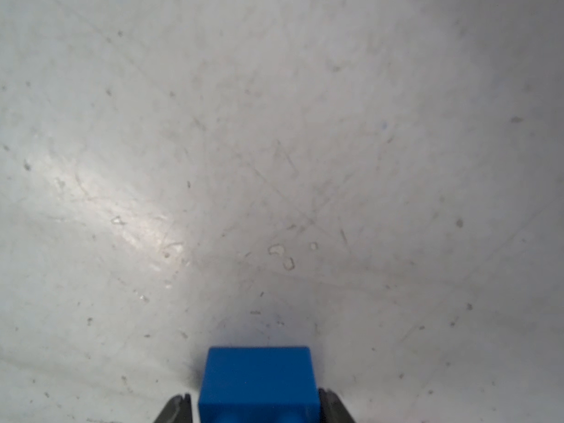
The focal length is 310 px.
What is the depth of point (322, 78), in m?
0.068
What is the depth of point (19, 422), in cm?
11.1
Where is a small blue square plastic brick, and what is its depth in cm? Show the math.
Location: (258, 396)
Opposite edges: (200, 422), (318, 422)
Size in pixels = 318 - 200 = 118 px
Real size ~ 3.0 cm
Depth = focal length * real size / size in pixels = 310 * 3.0 / 118 = 7.9 cm
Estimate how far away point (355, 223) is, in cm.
8.0
